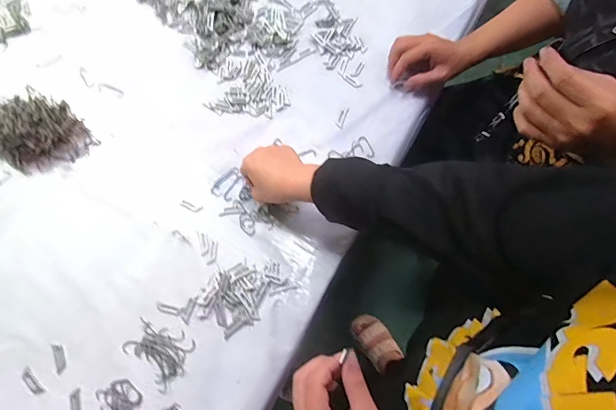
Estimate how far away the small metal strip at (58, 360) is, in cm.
49.5
